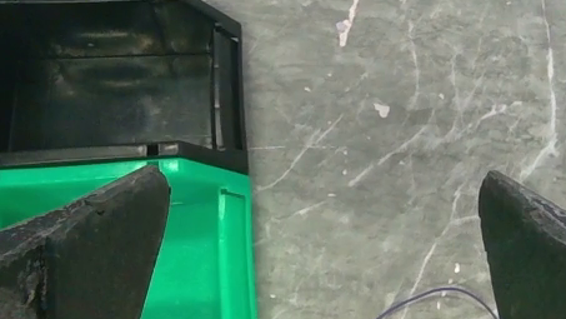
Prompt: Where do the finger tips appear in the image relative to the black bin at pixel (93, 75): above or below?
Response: below

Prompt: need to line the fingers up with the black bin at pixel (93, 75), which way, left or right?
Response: left

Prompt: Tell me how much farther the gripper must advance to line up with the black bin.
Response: about 20.1 cm

